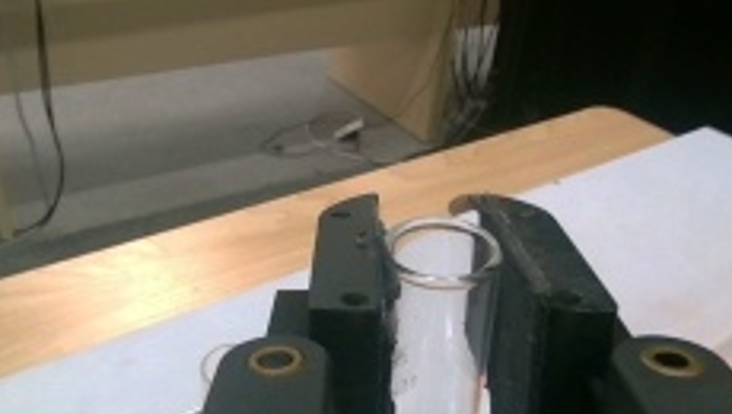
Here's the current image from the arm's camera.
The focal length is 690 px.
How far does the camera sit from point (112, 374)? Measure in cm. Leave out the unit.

31.2

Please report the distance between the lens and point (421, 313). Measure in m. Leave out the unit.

0.089

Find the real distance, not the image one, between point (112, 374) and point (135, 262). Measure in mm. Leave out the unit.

114

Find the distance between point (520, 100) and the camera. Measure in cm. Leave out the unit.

150.5

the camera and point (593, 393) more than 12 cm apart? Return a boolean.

False

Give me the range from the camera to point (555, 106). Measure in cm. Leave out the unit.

149.8

